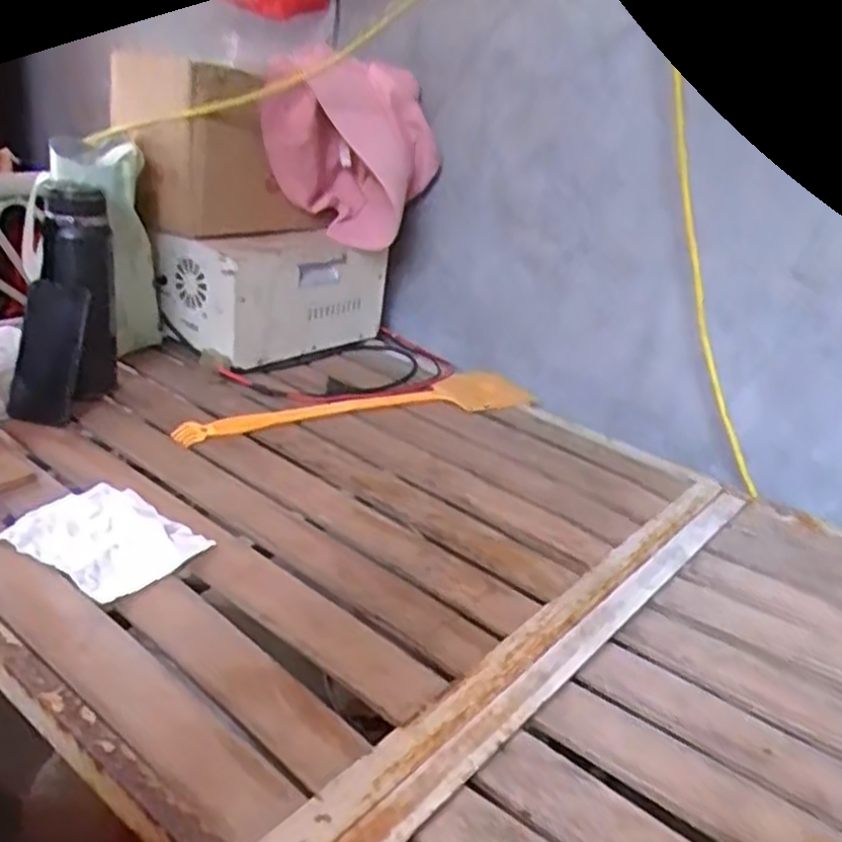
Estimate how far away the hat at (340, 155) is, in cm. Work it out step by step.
Endpoints: (354, 59), (354, 248)
Real size: about 28.8 cm
Apparent size = 248 - 59 = 189 px
Focal length: about 800 px
Depth = focal length * real size / apparent size = 800 * 28.8 / 189 = 121.9 cm
